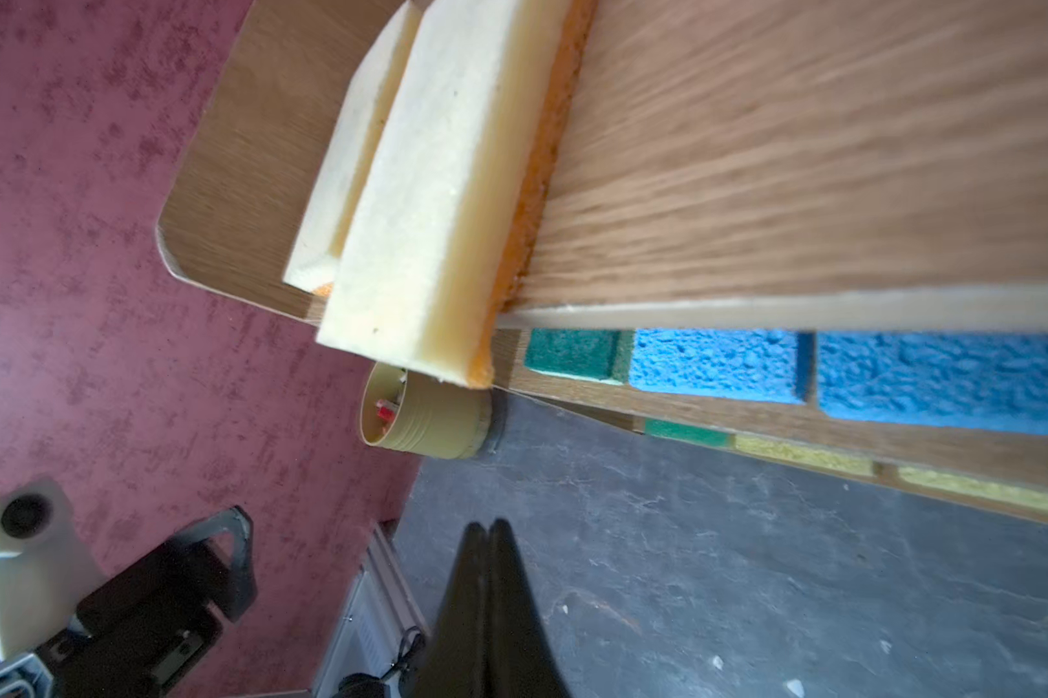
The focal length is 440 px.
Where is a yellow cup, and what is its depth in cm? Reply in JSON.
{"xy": [442, 421], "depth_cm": 51.7}
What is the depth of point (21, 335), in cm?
49.3
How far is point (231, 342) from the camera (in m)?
0.601
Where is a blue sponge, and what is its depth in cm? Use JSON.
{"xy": [869, 389], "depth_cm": 14.8}
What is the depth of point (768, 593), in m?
0.300
